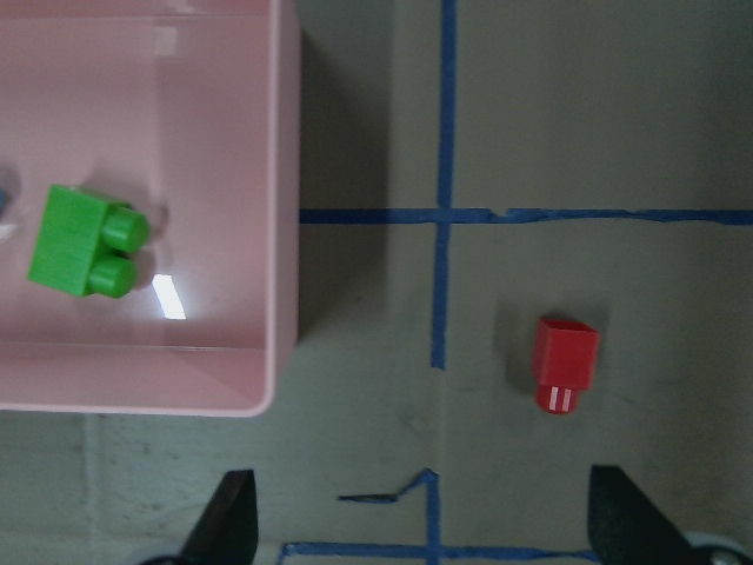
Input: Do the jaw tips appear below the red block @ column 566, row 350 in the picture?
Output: yes
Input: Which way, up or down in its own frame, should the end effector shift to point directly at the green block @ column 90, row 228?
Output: up
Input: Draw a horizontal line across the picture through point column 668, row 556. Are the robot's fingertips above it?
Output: yes
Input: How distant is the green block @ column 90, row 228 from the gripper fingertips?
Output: ~277 mm
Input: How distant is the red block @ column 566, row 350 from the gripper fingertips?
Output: ~204 mm
